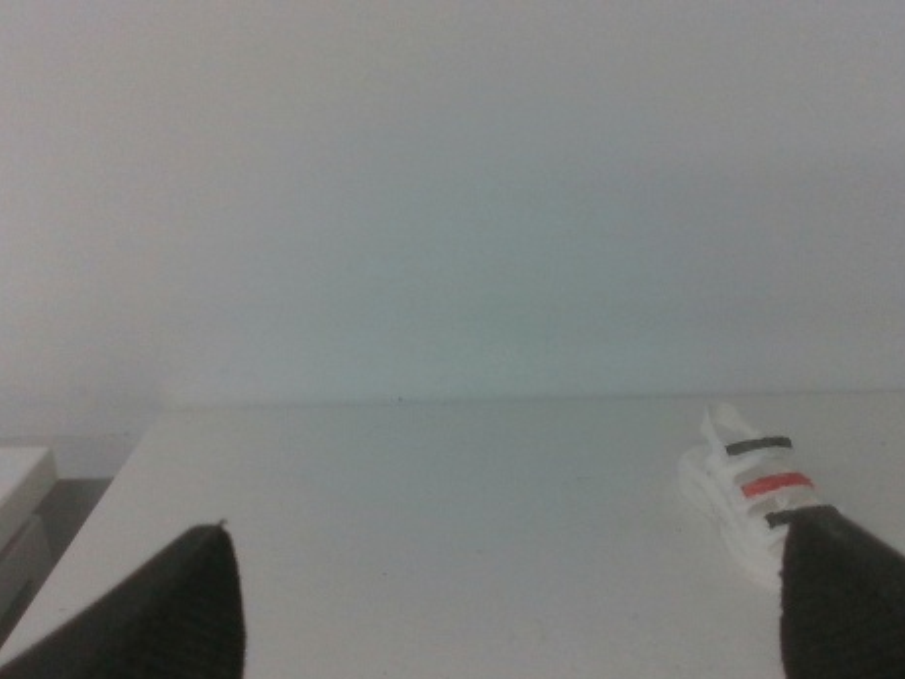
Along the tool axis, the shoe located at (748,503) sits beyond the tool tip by 30.1 centimeters.
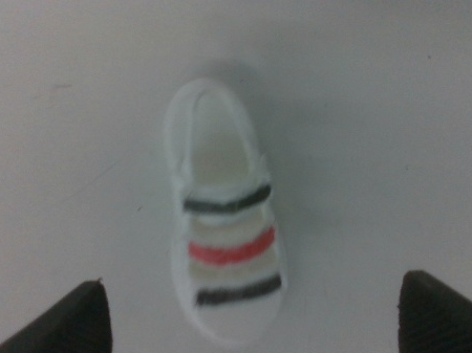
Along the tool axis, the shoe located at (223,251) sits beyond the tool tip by 11.1 centimeters.
